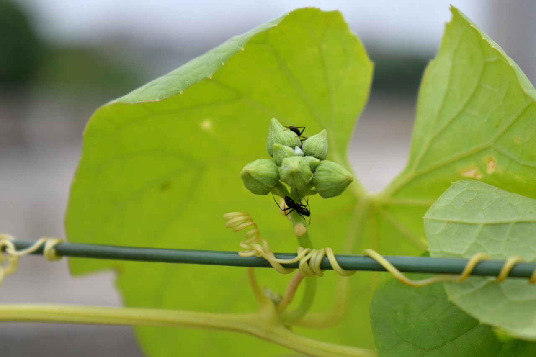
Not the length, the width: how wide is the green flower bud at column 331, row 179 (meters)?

Around 0.011 meters.

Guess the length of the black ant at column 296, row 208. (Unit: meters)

Around 0.012 meters.

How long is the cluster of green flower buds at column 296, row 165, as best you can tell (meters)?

Around 0.029 meters.

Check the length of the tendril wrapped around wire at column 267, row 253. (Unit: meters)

Around 0.038 meters.

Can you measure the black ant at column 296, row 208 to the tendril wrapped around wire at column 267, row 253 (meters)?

Around 0.015 meters.

